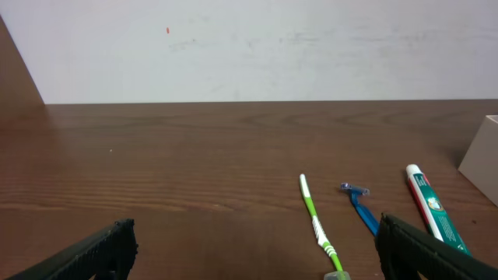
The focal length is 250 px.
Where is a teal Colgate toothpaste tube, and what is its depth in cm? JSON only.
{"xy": [443, 230], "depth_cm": 26.9}
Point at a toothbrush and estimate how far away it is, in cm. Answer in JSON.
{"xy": [324, 243], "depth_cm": 26.6}
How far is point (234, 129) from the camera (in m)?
0.51
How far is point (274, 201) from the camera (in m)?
0.33
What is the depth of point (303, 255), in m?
0.27
